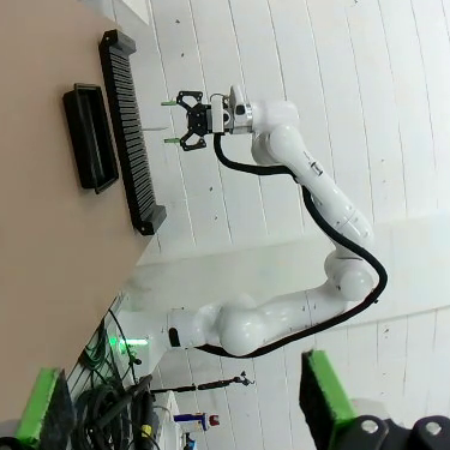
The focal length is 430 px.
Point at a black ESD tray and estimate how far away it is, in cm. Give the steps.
Location: (83, 102)
Opposite edges: (80, 84), (101, 190)
Size in the image = √((101 − 80)² + (190 − 84)²) = 108 px
Physical size ≈ 19.0 cm
Distance from the camera = focal length × physical size / size in the image = 430 × 19.0 / 108 = 75.6 cm
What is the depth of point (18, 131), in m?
0.515
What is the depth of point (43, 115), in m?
0.593
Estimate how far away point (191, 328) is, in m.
1.138
